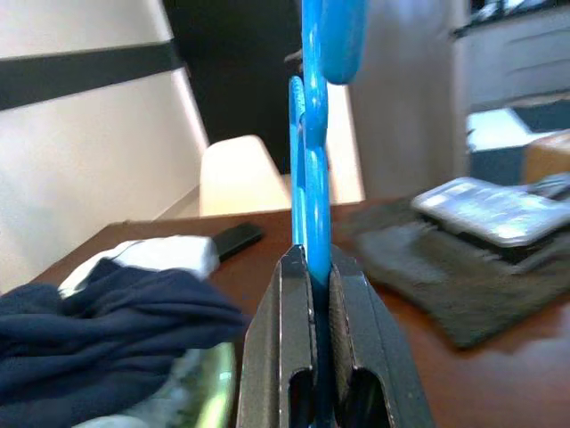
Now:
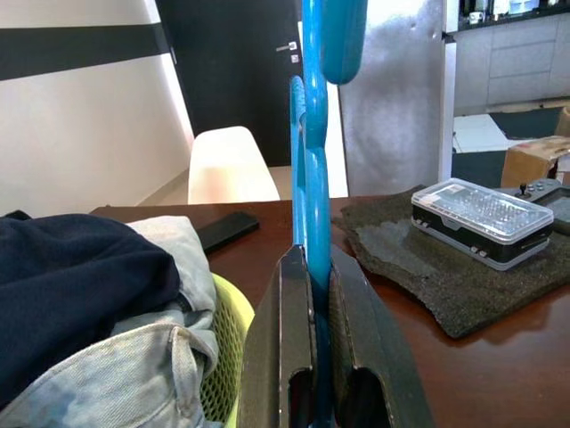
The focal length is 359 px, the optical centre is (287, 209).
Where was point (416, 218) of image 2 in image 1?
[422, 221]
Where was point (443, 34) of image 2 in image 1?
[454, 30]
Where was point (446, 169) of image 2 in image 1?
[460, 169]
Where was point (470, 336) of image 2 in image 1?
[478, 345]
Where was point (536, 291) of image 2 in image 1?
[549, 295]
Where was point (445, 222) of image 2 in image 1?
[447, 226]
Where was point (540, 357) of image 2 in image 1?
[553, 366]
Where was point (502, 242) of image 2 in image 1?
[509, 244]
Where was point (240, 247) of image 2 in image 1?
[246, 258]
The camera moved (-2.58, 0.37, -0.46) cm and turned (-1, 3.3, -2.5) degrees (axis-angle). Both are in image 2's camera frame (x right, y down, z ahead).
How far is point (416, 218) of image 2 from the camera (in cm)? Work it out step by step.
Same point in image 1: (422, 221)
Lens distortion: small
Without the rotation = (422, 221) rotated by (1, -3.3, 2.5) degrees = (398, 220)
Shift in x = 398 − 416 = -18 px
Pixels from centre = 398 − 287 = 111 px
Depth = (focal length × move right − pixels from centre × move ahead) ÷ shift = (359 × (-2.58) − 111 × (-0.46)) ÷ (-18) = (-926.22 − (-51.06)) ÷ (-18) = -875.16 ÷ (-18) = 48.6 cm
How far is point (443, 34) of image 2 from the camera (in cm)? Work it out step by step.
Same point in image 1: (454, 30)
Lens distortion: small
Without the rotation = (454, 30) rotated by (1, -3.3, 2.5) degrees = (438, 34)
Shift in x = 438 − 443 = -5 px, too small to triangulate
Depth ≈ 132.2 cm
